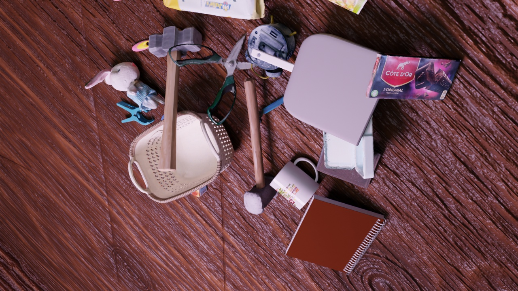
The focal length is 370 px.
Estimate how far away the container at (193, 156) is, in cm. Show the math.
Endpoints: (130, 180), (226, 131)
Real size: about 26.3 cm
Apparent size = sqrt((226 - 130)^2 + (180 - 131)^2) = 108 px
Depth = focal length * real size / apparent size = 370 * 26.3 / 108 = 90.1 cm
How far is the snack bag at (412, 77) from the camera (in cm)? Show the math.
Endpoints: (371, 76), (452, 81)
Real size: about 13.3 cm
Apparent size = sqrt((452 - 371)^2 + (81 - 76)^2) = 81 px
Depth = focal length * real size / apparent size = 370 * 13.3 / 81 = 60.8 cm
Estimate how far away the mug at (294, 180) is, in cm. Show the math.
Endpoints: (313, 163), (284, 197)
Real size: about 10.4 cm
Apparent size = sqrt((313 - 284)^2 + (197 - 163)^2) = 45 px
Depth = focal length * real size / apparent size = 370 * 10.4 / 45 = 85.5 cm
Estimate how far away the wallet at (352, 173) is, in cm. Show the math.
Endpoints: (321, 150), (375, 168)
Real size: about 12.1 cm
Apparent size = sqrt((375 - 321)^2 + (168 - 150)^2) = 57 px
Depth = focal length * real size / apparent size = 370 * 12.1 / 57 = 78.5 cm
